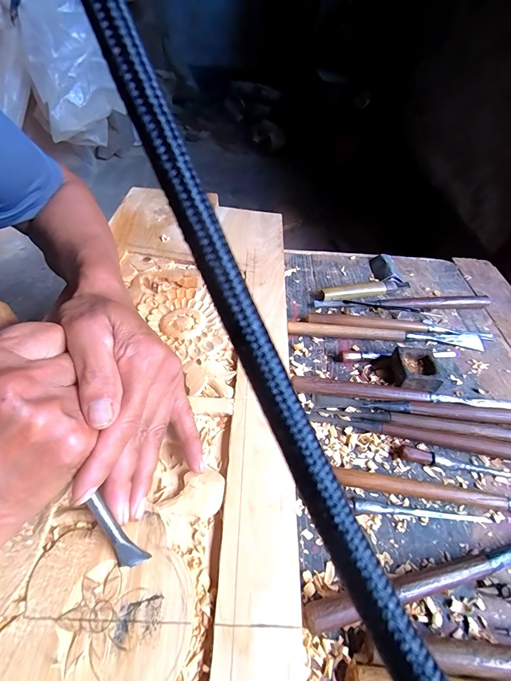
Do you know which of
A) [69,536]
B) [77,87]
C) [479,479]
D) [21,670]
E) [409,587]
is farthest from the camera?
[77,87]

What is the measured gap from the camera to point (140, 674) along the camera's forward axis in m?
0.17

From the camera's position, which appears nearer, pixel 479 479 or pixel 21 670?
pixel 21 670

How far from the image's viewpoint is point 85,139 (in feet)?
4.38

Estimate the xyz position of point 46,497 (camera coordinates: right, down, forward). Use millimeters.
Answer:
(-121, 91, 183)

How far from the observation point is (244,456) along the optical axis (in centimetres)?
24.8

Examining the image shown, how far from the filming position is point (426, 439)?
0.32m

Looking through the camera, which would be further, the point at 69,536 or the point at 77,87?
the point at 77,87

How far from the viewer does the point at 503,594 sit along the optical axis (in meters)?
0.24

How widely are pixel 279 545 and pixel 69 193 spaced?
41.3 centimetres

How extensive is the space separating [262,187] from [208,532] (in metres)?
2.39

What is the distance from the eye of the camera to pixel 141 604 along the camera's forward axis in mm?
185

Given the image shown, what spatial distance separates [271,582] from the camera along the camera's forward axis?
198mm

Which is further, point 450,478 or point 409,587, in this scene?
point 450,478

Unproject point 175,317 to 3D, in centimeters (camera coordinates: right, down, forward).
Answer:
(-8.9, -2.5, 34.9)

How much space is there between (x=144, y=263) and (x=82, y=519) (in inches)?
11.66

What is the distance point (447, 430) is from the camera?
1.057ft

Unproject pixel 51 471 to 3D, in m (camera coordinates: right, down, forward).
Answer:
(-0.111, 0.071, 0.171)

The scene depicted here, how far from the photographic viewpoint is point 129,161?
7.332 feet

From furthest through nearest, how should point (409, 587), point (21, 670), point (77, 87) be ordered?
1. point (77, 87)
2. point (409, 587)
3. point (21, 670)

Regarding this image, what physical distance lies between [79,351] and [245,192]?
2440 mm

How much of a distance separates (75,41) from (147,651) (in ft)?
4.98
